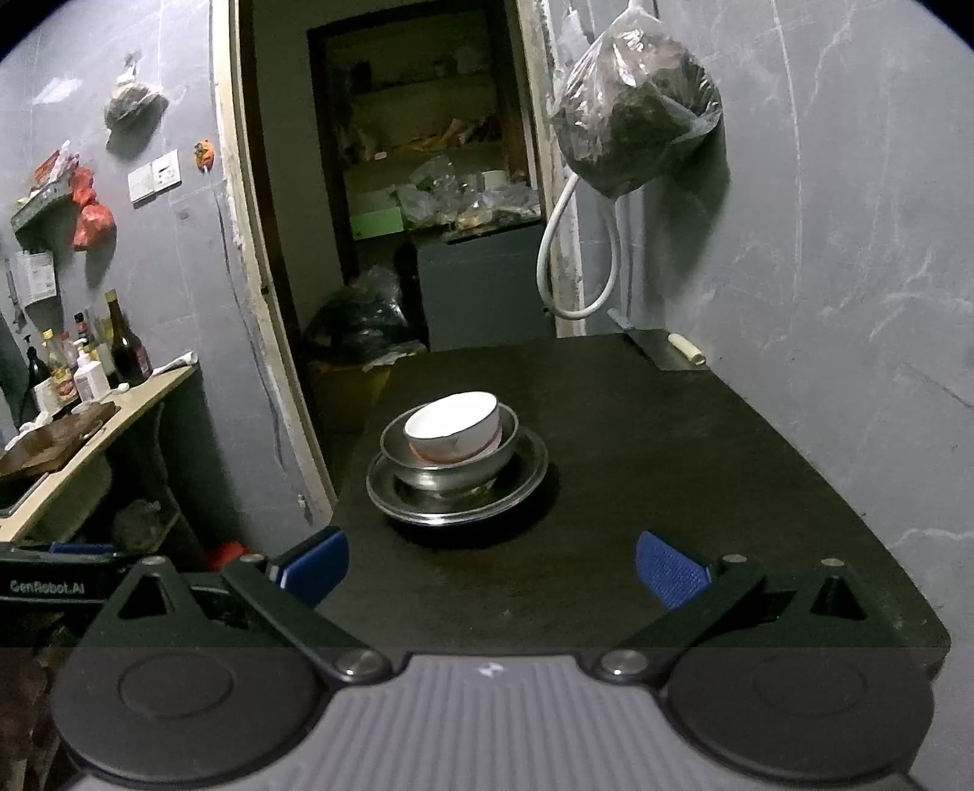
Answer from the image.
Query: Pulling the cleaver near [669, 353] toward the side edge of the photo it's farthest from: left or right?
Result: left
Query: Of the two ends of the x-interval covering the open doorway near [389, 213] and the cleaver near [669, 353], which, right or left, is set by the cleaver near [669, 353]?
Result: right
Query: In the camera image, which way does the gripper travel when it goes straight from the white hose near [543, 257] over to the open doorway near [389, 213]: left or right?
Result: left
